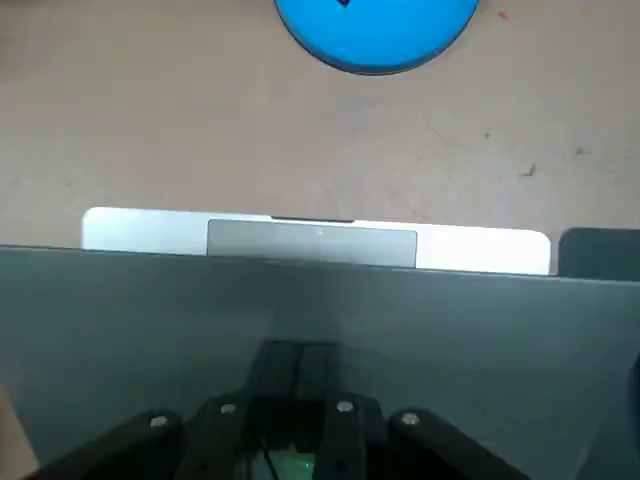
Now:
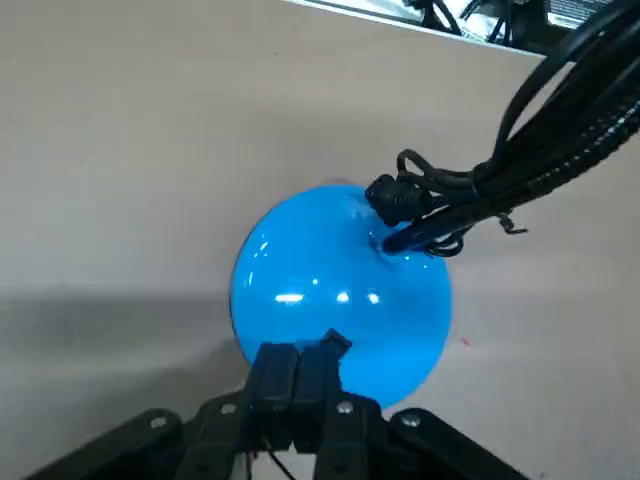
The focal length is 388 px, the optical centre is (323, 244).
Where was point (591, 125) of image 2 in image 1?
out of view
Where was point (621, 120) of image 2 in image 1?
out of view
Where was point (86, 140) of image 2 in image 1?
out of view
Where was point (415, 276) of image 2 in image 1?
out of view
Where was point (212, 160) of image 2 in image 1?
out of view
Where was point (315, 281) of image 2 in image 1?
out of view
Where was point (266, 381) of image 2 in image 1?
on the gripper
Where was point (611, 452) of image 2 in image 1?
out of view
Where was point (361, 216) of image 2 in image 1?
out of view
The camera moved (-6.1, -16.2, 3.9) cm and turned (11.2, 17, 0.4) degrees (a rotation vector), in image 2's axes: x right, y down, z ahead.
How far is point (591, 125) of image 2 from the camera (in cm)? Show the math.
In image 1: out of view, so can't triangulate
Depth: about 11.2 cm
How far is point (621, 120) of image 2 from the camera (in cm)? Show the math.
In image 1: out of view, so can't triangulate
Depth: about 10.9 cm
